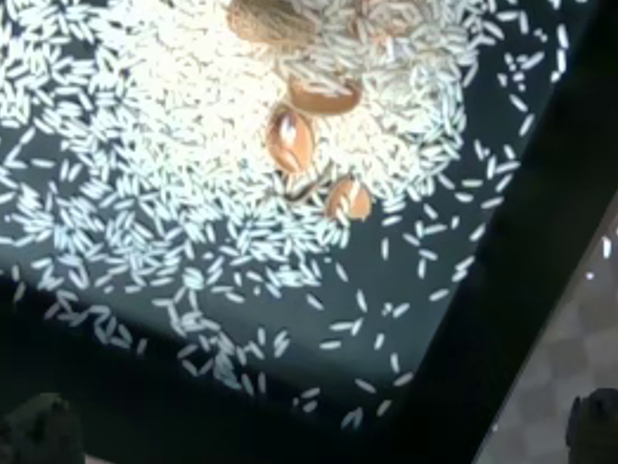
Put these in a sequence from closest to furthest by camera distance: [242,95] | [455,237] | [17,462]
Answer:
[17,462], [242,95], [455,237]

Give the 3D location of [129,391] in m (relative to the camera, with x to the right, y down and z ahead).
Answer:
(-0.053, 0.047, 0.232)

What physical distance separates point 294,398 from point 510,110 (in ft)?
0.359

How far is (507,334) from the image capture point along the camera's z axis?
21.7 centimetres

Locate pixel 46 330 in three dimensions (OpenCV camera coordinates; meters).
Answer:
(-0.078, 0.029, 0.233)

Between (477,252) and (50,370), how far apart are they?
0.130m

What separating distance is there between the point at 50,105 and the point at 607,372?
0.186 m

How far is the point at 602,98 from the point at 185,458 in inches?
5.90

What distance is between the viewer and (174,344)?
0.237m

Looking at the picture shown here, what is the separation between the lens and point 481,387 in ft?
0.722

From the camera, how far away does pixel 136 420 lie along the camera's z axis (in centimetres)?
22.1

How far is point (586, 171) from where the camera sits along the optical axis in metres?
0.207

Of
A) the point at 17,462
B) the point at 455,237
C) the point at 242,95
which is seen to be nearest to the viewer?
the point at 17,462

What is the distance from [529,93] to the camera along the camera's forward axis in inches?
8.52

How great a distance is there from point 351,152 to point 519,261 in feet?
0.189

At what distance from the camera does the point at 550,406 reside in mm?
248

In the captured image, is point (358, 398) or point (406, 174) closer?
point (406, 174)

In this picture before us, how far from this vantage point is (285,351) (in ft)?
0.783

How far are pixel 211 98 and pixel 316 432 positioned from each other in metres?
0.108

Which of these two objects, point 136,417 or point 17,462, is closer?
point 17,462

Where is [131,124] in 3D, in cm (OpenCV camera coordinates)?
(-5.0, -3.0, 21.4)

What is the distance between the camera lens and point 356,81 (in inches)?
8.17

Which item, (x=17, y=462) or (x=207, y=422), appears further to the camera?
(x=207, y=422)
